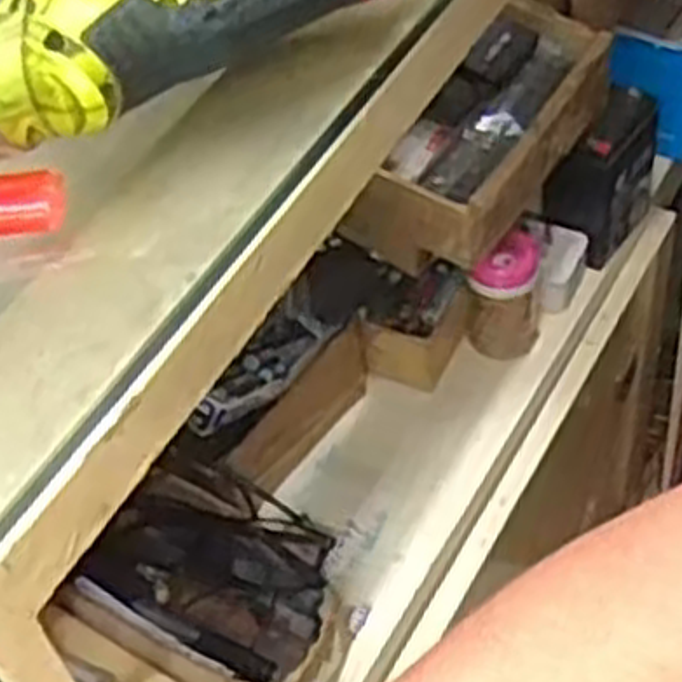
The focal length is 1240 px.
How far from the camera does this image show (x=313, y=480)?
2.502ft

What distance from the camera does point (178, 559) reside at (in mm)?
679

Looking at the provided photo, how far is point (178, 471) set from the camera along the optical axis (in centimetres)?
68.4

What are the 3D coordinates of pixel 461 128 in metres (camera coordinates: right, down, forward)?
(0.071, -0.125, 0.732)

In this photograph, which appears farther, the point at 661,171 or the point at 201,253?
the point at 661,171

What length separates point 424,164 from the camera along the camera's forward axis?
0.73 meters

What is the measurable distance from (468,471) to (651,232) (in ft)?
0.92

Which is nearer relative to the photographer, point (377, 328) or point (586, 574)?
point (586, 574)

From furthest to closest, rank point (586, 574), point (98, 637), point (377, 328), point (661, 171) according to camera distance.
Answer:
point (661, 171)
point (377, 328)
point (98, 637)
point (586, 574)

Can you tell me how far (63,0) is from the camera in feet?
1.23

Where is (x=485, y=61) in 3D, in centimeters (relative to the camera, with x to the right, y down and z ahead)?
(8.7, -16.8, 74.9)

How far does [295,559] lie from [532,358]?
0.27 meters

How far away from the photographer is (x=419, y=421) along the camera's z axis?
80.0cm

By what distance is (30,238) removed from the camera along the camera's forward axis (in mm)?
379

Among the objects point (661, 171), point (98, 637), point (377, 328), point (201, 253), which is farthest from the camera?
point (661, 171)

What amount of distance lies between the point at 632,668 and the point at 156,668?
1.192ft

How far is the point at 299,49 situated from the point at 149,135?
0.07 meters

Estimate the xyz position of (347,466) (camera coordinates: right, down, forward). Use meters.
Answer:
(0.005, 0.079, 0.773)

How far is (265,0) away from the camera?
0.39 metres

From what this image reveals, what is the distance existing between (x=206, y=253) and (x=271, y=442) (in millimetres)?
401

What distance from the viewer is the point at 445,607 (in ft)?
2.45

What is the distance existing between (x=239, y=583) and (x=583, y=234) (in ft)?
1.20
